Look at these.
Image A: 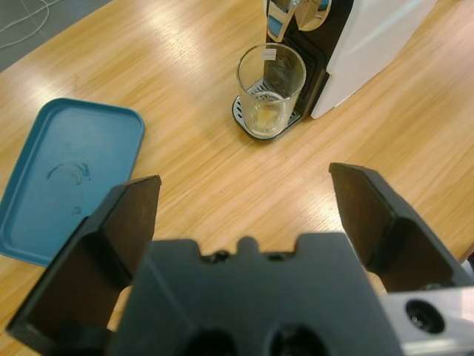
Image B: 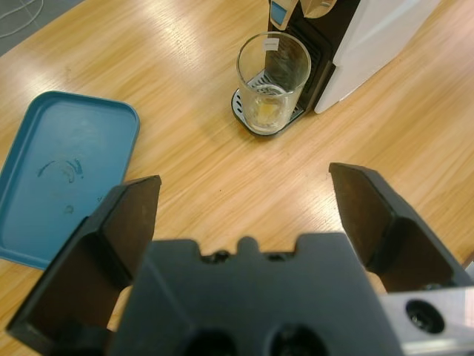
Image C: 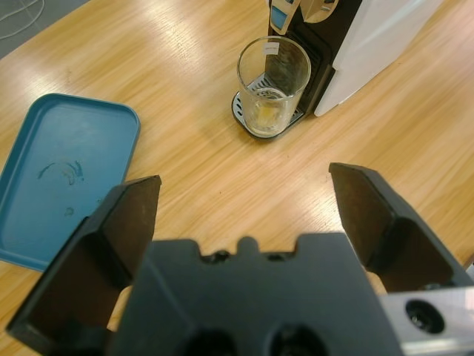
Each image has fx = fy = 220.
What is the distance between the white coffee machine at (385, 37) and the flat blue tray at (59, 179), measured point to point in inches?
roughly 16.9 in
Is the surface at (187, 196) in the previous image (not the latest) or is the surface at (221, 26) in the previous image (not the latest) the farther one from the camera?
My answer is the surface at (221, 26) in the previous image (not the latest).
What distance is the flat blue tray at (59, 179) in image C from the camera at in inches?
That's 12.0 in.
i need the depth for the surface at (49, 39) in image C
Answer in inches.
The depth is 13.8 in.
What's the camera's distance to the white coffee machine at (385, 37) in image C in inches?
8.5 in.
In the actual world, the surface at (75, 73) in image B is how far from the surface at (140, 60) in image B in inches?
Around 4.0 in.
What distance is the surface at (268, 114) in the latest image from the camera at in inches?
About 9.6 in from the camera.
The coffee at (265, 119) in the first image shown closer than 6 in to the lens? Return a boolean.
False
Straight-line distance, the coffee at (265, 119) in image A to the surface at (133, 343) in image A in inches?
Around 10.2 in, point to point.
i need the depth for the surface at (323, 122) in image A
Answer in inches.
The camera is 13.2 in from the surface at (323, 122) in image A.
